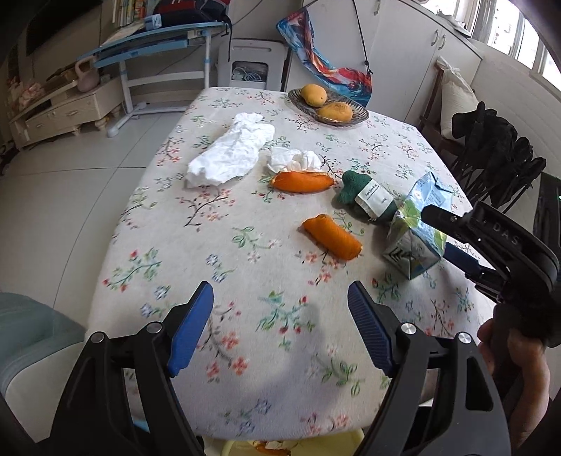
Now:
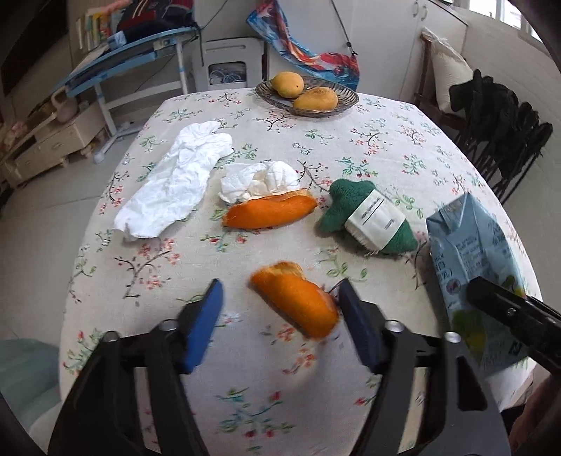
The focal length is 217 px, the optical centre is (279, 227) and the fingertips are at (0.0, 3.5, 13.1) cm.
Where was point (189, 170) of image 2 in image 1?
[246, 144]
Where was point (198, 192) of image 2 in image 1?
[252, 160]
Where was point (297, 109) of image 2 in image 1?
[321, 117]
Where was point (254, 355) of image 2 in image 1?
[289, 269]
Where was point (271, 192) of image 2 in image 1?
[304, 170]
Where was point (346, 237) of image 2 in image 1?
[354, 208]
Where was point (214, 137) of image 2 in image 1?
[264, 125]
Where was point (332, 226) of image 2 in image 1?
[346, 199]
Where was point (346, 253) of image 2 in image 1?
[351, 217]
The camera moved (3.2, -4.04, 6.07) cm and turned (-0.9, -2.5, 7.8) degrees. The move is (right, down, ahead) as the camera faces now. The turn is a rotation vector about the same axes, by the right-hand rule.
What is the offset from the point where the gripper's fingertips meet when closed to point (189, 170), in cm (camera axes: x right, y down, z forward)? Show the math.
In image 1: (246, 144)
Lens distortion: too large to triangulate
Estimated depth ≈ 14.8 cm
Right of the camera ≈ -6.7 cm
Down from the camera ≈ -4.3 cm
From the fingertips = (right, down, depth) − fingertips = (-6.7, -4.3, 14.8) − (0.0, 3.5, 13.1) = (-6.7, -7.8, 1.7) cm
Between the fingers? no
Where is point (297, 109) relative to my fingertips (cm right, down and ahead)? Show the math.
In image 1: (321, 117)
Lens distortion: too large to triangulate
Estimated depth ≈ 23.5 cm
Right of the camera ≈ 2.3 cm
Down from the camera ≈ -14.3 cm
From the fingertips = (right, down, depth) − fingertips = (2.3, -14.3, 23.5) − (0.0, 3.5, 13.1) = (2.3, -17.8, 10.4) cm
Between the fingers? no
